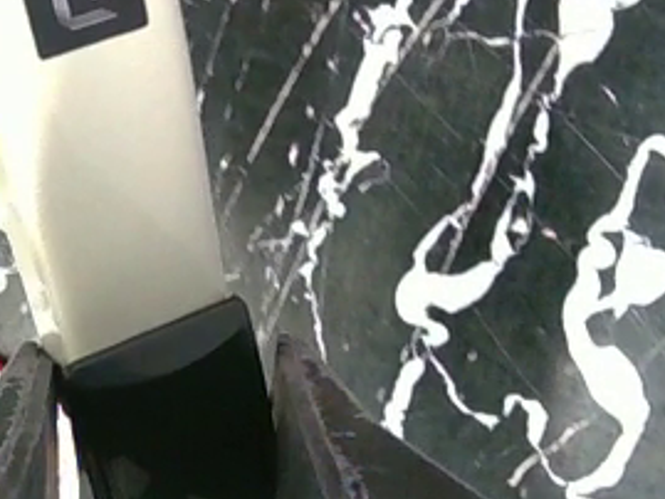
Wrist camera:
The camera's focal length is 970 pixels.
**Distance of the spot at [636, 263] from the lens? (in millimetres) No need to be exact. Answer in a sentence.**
The distance from the camera to the spot at [636, 263] is 245 mm.

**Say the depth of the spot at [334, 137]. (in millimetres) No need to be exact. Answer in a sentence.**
In this image, the depth of the spot at [334, 137] is roughly 256 mm.

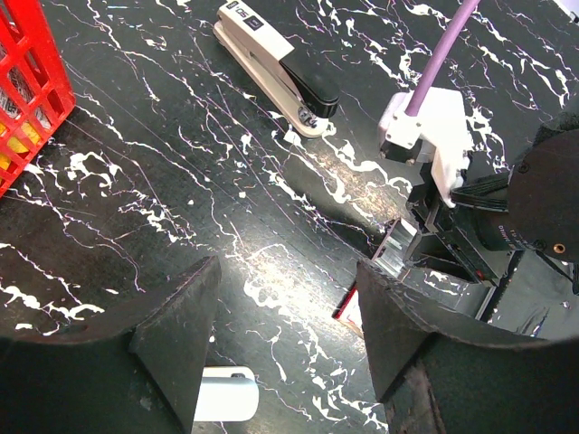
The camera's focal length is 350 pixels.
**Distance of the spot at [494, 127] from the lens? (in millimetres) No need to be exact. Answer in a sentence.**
The distance from the camera to the spot at [494, 127] is 435 mm.

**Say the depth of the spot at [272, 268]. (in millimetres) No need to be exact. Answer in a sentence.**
In this image, the depth of the spot at [272, 268] is roughly 340 mm.

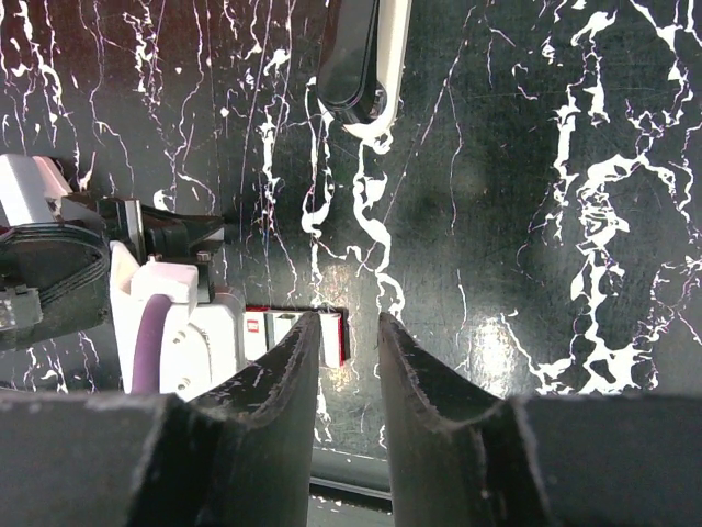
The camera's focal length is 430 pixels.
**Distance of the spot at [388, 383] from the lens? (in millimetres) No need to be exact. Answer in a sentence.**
The distance from the camera to the spot at [388, 383] is 104 mm.

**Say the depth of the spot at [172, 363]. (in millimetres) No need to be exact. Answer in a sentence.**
In this image, the depth of the spot at [172, 363] is roughly 168 mm.

